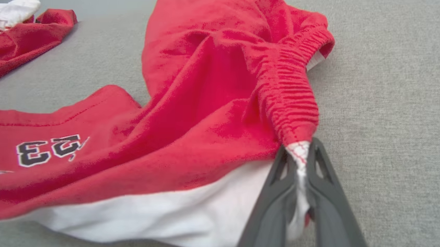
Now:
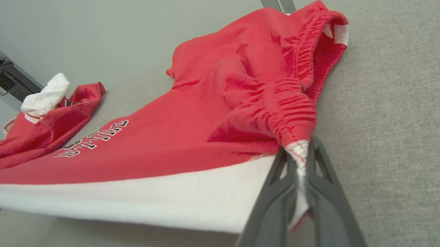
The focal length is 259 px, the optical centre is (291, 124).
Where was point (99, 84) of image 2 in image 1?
[71, 12]
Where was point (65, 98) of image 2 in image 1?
[34, 17]
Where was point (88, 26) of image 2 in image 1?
out of view
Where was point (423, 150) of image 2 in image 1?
[386, 105]
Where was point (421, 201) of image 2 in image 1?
[378, 138]
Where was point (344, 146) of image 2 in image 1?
[323, 95]
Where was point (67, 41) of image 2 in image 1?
out of view
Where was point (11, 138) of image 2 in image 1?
out of view
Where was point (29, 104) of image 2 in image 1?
out of view
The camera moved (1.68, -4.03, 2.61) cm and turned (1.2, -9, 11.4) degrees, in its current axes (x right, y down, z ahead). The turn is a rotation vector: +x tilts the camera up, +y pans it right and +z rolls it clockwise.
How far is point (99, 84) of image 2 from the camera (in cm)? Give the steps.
In image 1: (71, 12)
Lens distortion: too large to triangulate
Depth by eye ≈ 48.6 cm
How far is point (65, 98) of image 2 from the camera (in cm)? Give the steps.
In image 1: (34, 17)
Lens distortion: too large to triangulate
Depth by eye ≈ 41.6 cm
